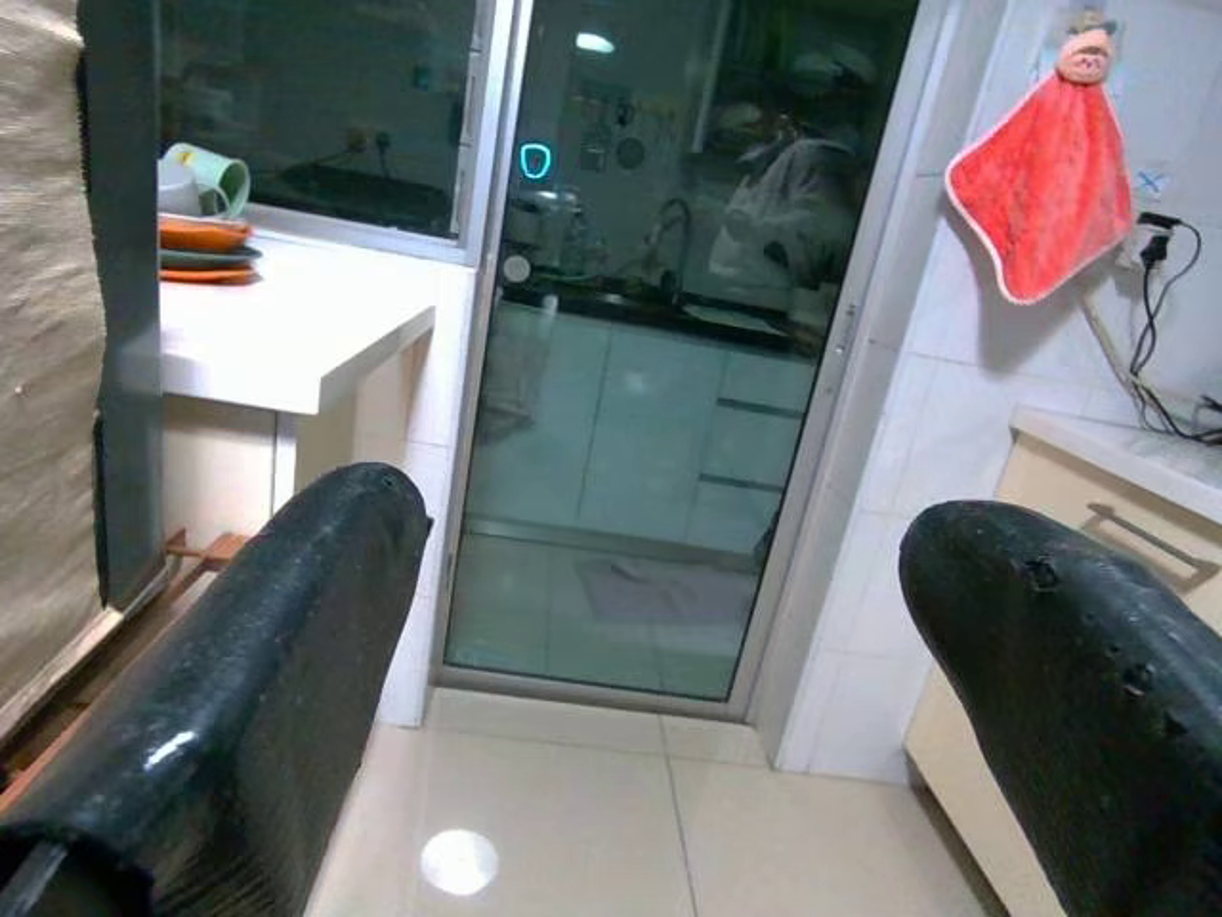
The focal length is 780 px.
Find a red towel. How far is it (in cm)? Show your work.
Location: (1043, 163)
Endpoints: (1007, 117), (1126, 232)
Size in pixels = √((1126 - 1007)² + (232 - 117)²) = 165 px
Real size ≈ 22.8 cm
Depth = focal length · real size / size in pixels = 780 · 22.8 / 165 = 107.8 cm
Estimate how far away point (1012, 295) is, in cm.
105.2
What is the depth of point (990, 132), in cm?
104.7
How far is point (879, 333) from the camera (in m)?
1.215
